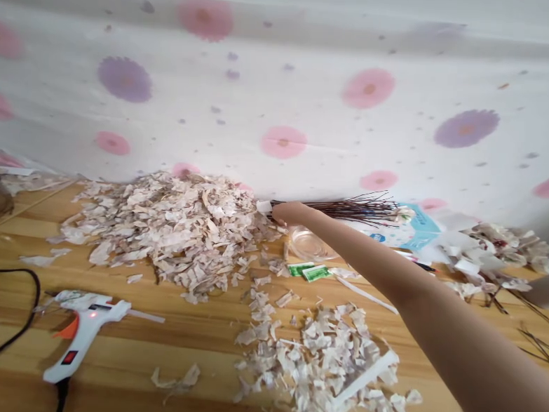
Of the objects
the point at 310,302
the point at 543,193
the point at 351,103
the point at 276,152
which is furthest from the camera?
the point at 543,193

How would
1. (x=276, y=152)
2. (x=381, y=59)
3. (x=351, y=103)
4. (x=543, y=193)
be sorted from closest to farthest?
(x=381, y=59) → (x=351, y=103) → (x=276, y=152) → (x=543, y=193)

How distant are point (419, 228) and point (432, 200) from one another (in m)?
0.127

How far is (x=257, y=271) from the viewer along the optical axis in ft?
1.450

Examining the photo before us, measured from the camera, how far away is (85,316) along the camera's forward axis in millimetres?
319

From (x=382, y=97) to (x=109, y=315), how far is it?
0.610m

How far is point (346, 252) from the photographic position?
34.2 centimetres

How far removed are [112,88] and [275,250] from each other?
0.514 metres

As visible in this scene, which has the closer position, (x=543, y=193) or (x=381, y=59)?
(x=381, y=59)

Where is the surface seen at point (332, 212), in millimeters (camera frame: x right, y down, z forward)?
(132, 17, 516)

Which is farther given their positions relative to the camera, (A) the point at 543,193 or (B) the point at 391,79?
(A) the point at 543,193

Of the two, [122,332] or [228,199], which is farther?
[228,199]

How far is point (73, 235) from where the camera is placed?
43.3cm

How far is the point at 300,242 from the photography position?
50.5cm

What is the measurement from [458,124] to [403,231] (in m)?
0.287

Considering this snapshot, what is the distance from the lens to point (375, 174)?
500 millimetres

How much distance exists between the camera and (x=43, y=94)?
1.211 feet

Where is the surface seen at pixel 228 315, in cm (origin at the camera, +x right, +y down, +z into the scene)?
(-7.4, 22.7, 37.5)

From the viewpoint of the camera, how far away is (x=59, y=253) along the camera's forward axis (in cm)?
40.4

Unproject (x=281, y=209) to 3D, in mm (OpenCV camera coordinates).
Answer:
(15, 9, 481)

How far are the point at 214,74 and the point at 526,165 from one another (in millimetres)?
643

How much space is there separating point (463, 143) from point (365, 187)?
0.678 feet

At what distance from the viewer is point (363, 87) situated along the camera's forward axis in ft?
1.128
